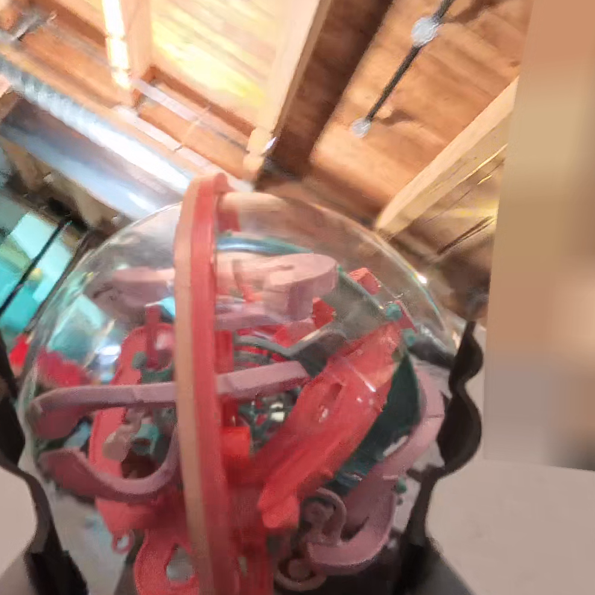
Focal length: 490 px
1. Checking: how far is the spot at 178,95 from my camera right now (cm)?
Around 459.2 cm
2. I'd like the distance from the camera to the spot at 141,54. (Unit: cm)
Around 408.6 cm
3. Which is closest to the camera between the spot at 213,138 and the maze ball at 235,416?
The maze ball at 235,416
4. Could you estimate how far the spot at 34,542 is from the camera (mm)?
Around 60 mm
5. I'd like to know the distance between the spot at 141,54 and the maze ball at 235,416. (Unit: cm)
Around 461.6 cm
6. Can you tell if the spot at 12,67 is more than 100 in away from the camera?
Yes
